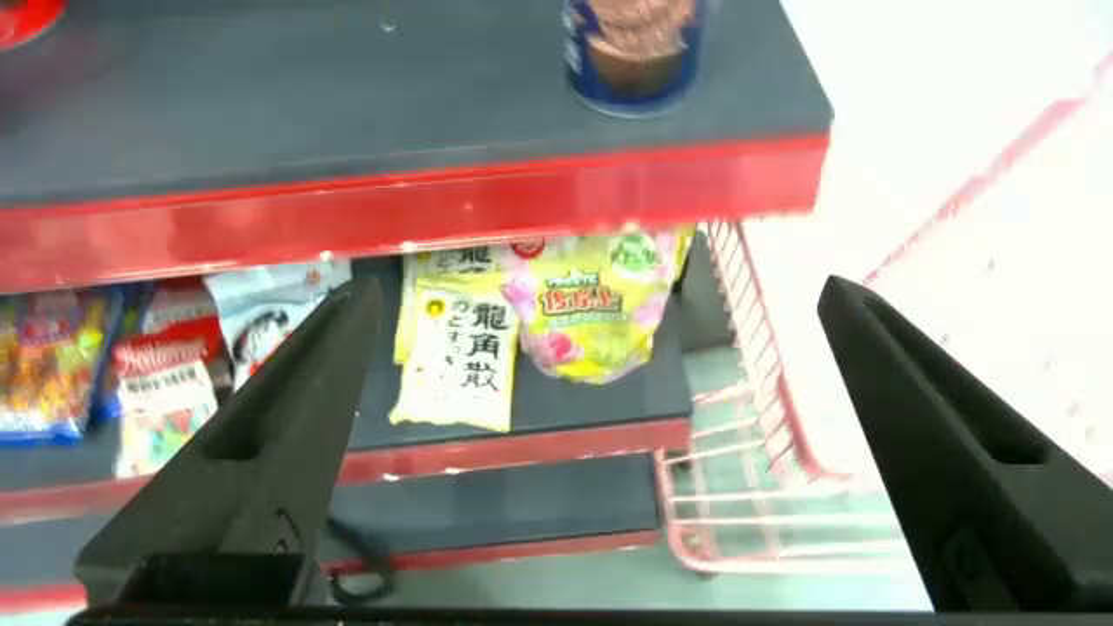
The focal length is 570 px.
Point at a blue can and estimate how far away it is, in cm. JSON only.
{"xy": [632, 37], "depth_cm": 24.0}
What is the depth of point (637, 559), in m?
1.032
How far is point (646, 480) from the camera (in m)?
1.005
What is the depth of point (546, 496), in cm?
100.0
